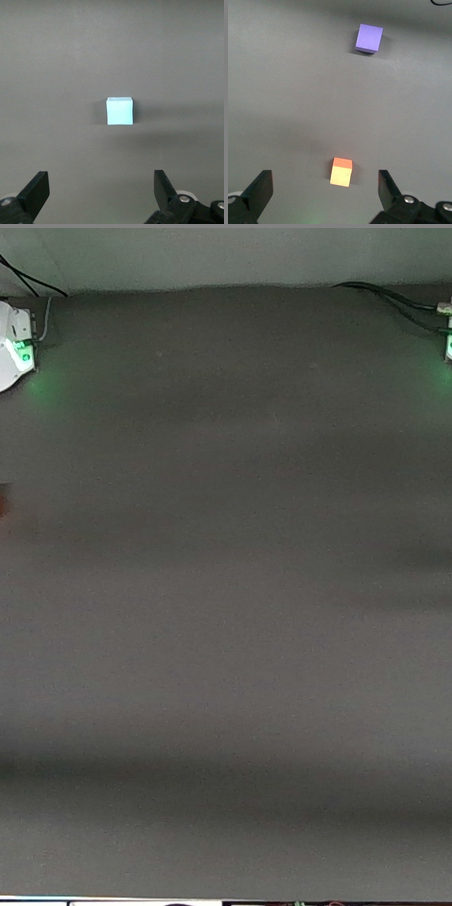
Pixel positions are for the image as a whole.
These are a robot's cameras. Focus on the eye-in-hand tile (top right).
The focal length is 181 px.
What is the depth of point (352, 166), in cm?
61.4
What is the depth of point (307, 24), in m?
0.542
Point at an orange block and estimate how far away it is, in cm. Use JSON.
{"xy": [341, 171], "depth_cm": 56.0}
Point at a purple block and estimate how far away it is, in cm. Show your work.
Pixel: (368, 38)
Edges: (357, 36), (380, 41)
Size in the image = √((380 − 357)² + (41 − 36)²) = 24 px
True size ≈ 6.4 cm
Depth = focal length × true size ÷ size in the image = 181 × 6.4 ÷ 24 = 48.3 cm
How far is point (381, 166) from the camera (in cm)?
60.6
